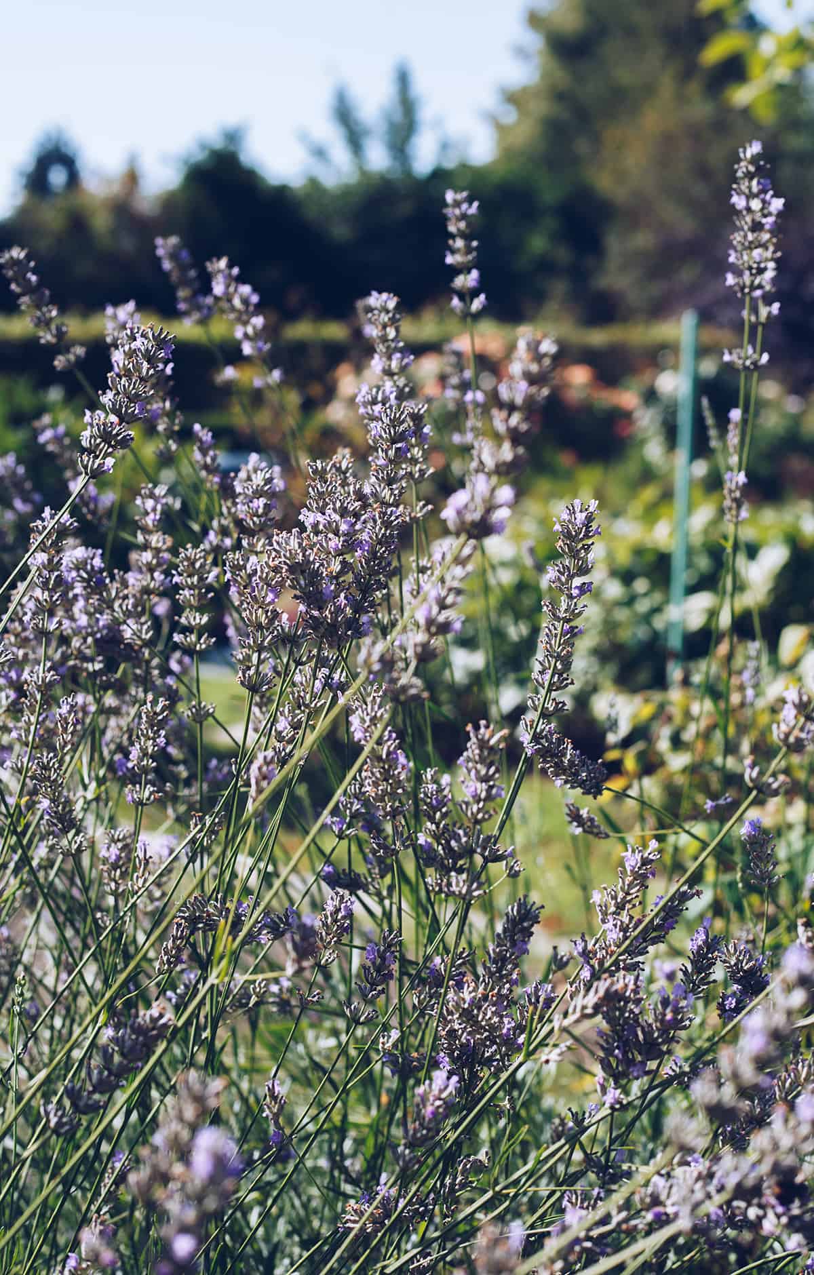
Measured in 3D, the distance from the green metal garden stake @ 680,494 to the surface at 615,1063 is 2.51 m.
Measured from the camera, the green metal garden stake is 4.07 m away.
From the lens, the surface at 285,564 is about 1.75 m away.
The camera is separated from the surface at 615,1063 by 1.75 m.
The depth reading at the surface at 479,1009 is 1.78 m.
